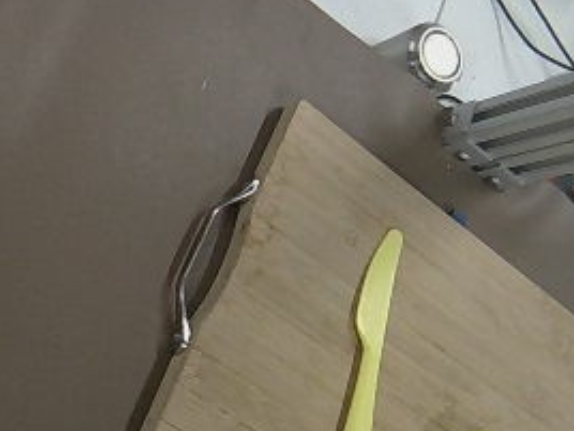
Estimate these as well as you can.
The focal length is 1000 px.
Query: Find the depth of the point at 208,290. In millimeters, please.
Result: About 574 millimeters from the camera.
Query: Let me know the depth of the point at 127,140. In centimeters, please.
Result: Maybe 56.1 centimeters.
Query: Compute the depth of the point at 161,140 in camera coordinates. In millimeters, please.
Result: Around 575 millimeters.
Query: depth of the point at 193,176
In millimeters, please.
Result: Roughly 584 millimeters from the viewpoint.
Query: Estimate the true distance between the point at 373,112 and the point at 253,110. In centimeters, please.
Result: Best guess: 9.6 centimeters.
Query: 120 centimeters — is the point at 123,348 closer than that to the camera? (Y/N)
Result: Y
